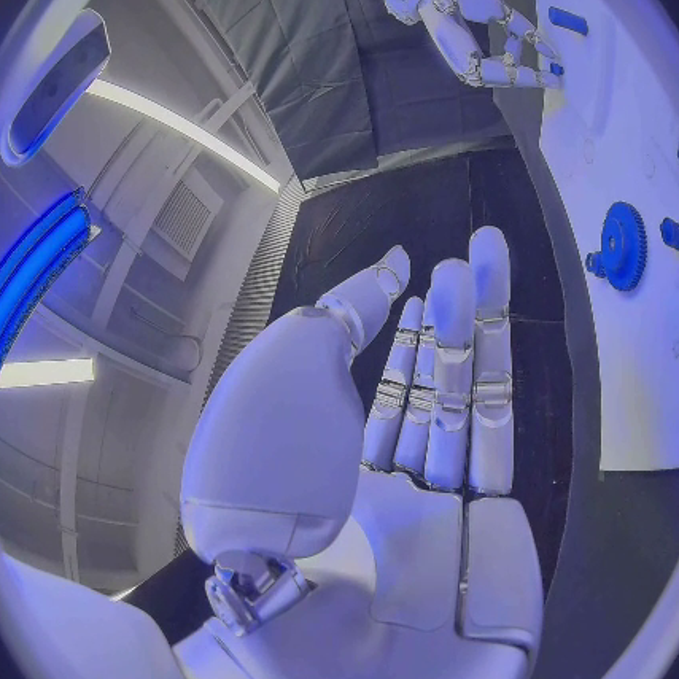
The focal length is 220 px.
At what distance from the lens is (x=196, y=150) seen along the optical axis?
1112mm

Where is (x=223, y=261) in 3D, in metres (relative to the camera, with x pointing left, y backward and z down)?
(0.897, -1.503, -0.482)

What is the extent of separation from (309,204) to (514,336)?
1269 millimetres

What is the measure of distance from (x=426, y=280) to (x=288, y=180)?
1.50 meters

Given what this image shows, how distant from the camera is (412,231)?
0.83 meters

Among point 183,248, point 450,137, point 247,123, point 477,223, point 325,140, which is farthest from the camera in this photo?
point 247,123

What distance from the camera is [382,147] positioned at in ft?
3.31

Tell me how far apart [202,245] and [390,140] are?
1.49 meters

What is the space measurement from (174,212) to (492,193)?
1964 mm

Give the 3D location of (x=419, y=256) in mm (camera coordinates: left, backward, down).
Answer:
(-304, -777, -257)

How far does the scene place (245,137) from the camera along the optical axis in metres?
1.92

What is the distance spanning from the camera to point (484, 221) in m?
0.69

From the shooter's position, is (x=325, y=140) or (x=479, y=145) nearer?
(x=479, y=145)

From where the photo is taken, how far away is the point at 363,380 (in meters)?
0.72

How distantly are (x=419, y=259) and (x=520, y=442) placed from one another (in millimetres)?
611

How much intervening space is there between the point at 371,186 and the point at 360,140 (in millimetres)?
222

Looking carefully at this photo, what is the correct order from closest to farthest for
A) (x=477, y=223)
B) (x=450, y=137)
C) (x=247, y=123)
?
(x=477, y=223), (x=450, y=137), (x=247, y=123)

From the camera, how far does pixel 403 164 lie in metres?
1.02

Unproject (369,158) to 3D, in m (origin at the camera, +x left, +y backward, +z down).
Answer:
(-0.163, -1.066, -0.827)

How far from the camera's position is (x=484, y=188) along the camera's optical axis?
731mm

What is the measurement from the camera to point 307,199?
1343mm

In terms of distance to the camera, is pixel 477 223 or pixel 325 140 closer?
pixel 477 223

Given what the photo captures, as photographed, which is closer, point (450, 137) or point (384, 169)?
point (450, 137)
